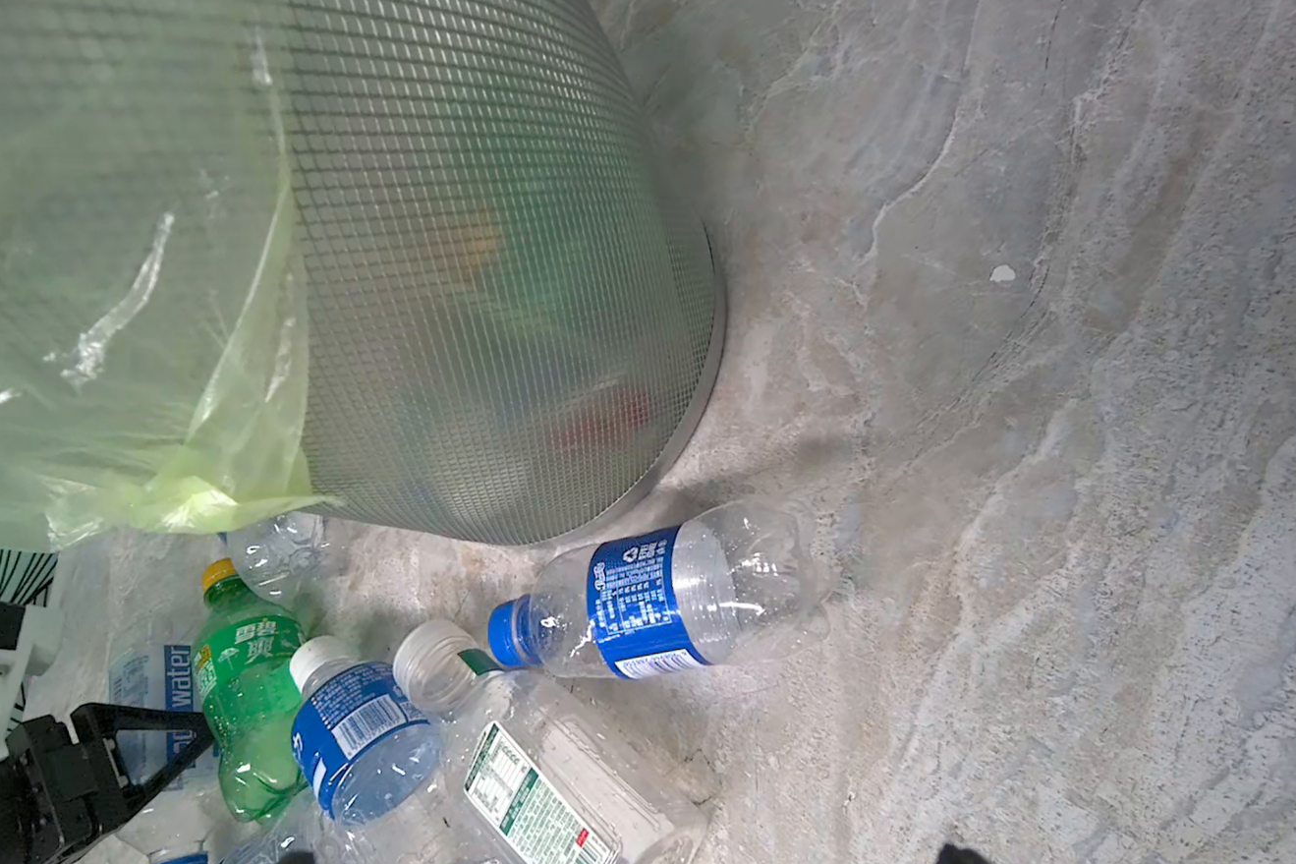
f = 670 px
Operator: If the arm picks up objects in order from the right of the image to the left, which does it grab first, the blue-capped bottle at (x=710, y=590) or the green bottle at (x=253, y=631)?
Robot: The blue-capped bottle
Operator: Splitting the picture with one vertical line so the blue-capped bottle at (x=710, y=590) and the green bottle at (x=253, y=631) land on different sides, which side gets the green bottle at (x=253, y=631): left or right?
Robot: Left
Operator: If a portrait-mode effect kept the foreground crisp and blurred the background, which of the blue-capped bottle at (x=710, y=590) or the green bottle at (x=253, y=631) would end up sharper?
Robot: The blue-capped bottle
